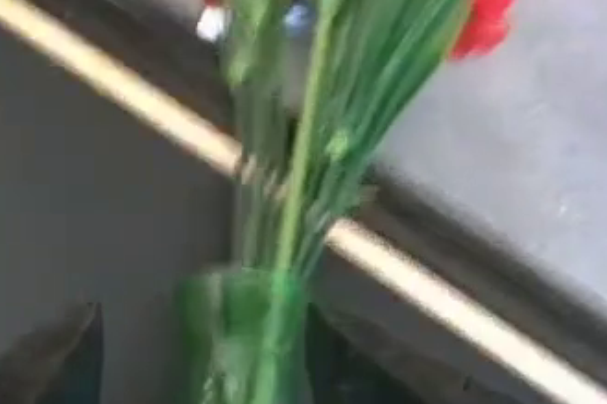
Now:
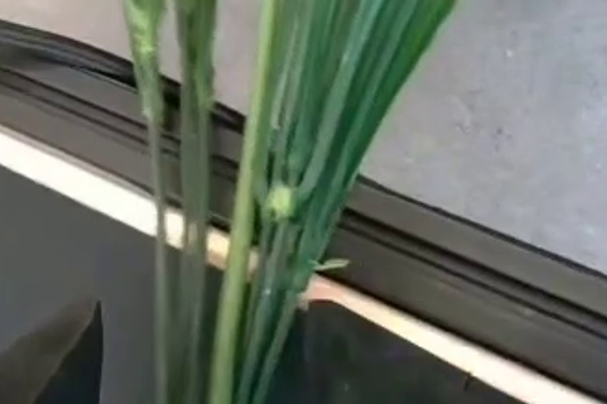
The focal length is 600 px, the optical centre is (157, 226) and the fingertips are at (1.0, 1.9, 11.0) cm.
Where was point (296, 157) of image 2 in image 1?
[352, 116]
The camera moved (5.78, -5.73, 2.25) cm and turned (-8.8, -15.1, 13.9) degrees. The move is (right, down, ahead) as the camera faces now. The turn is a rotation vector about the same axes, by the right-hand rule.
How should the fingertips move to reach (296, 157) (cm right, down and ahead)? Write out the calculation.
Match in image 1: (352, 116)
Lens distortion: small
Without the rotation = (352, 116) rotated by (8.8, 15.1, -13.9) degrees = (510, -78)
Shift in y = -78 - 157 = -235 px
Pixels from centre = -78 - 226 = -304 px
Depth = (focal length × move down - pixels from centre × move ahead) / shift = (600 × (-5.73) - (-304) × 2.25) / (-235) = (-3438 - (-684)) / (-235) = -2754 / (-235) = 11.7 cm
Right of the camera = (x - centre x) × depth / focal length = (296 - 157) × 11.7 / 600 = 2.7 cm
Down from the camera = (y - centre y) × depth / focal length = (157 - 226) × 11.7 / 600 = -1.3 cm
From the fingertips = (right, down, depth) - fingertips = (2.7, -1.3, 11.7) - (1.0, 1.9, 11.0) = (1.7, -3.2, 0.7) cm
If I closed now, would that point be between the fingertips? no
